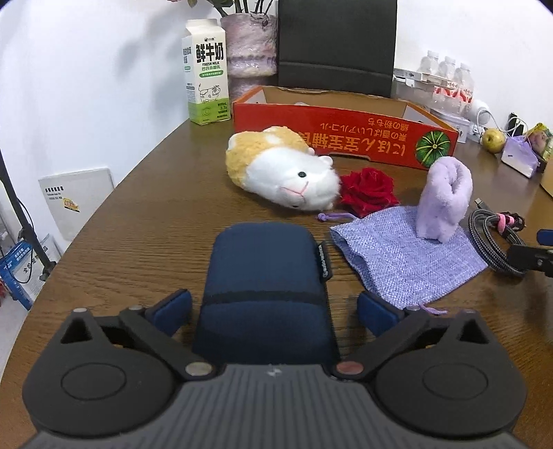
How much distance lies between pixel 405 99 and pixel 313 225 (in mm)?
489

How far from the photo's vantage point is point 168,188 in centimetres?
27.4

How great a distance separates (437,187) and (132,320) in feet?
0.703

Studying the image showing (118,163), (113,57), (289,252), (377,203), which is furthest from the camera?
(118,163)

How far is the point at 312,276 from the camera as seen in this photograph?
145 mm

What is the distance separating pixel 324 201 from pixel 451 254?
12.2 centimetres

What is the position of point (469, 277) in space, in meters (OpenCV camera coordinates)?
(0.154, 0.038, 0.160)

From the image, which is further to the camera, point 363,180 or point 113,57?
point 113,57

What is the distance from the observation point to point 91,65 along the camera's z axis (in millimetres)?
496

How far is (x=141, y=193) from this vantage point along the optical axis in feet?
0.874

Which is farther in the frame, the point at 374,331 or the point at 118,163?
the point at 118,163

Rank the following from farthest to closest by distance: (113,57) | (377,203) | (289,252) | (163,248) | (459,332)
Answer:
(113,57) > (377,203) > (163,248) > (289,252) > (459,332)

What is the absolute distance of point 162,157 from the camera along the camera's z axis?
1.149 feet

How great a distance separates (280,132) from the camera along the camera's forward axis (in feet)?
0.859

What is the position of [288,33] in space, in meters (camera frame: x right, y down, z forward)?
(0.027, -0.408, 0.418)

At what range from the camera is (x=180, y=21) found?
46.2 cm

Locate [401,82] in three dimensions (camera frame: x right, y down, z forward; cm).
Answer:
(28.2, -33.2, 45.8)

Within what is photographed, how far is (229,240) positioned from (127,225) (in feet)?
0.406

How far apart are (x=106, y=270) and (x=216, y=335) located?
0.396ft

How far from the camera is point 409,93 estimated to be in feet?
1.564

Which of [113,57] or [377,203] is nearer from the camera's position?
[377,203]

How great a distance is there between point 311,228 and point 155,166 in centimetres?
24.3

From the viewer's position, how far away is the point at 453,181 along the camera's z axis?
0.189 meters
